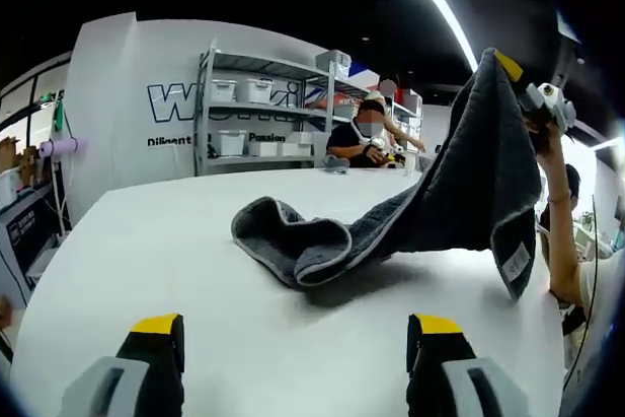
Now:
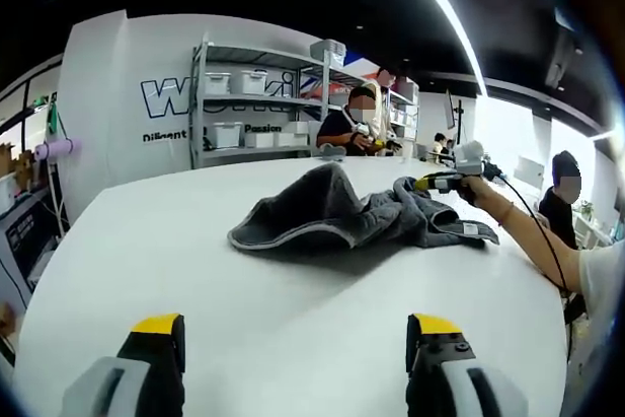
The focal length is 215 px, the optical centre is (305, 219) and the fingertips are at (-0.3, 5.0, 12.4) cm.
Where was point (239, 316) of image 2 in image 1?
[241, 319]
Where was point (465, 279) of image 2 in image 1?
[466, 287]
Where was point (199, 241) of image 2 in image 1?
[202, 246]
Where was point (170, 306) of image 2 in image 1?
[170, 307]
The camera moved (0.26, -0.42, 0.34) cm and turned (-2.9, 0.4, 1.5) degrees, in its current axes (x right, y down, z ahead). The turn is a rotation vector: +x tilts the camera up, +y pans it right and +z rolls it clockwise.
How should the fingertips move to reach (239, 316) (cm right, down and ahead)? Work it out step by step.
Match in image 1: (241, 319)
Lens distortion: too large to triangulate
Depth ≈ 18.0 cm
Right of the camera ≈ -6.1 cm
Down from the camera ≈ 9.0 cm
From the fingertips = (right, down, depth) - fingertips = (-6.1, 9.0, 18.0) - (-0.3, 5.0, 12.4) = (-5.8, 4.0, 5.6) cm
If I closed now, would that point be between the fingertips? no
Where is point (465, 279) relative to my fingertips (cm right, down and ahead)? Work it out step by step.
Match in image 1: (466, 287)
Lens distortion: too large to triangulate
Depth ≈ 22.7 cm
Right of the camera ≈ 22.3 cm
Down from the camera ≈ 8.3 cm
From the fingertips = (right, down, depth) - fingertips = (22.3, 8.3, 22.7) - (-0.3, 5.0, 12.4) = (22.6, 3.3, 10.3) cm
If I closed now, would that point be between the fingertips? no
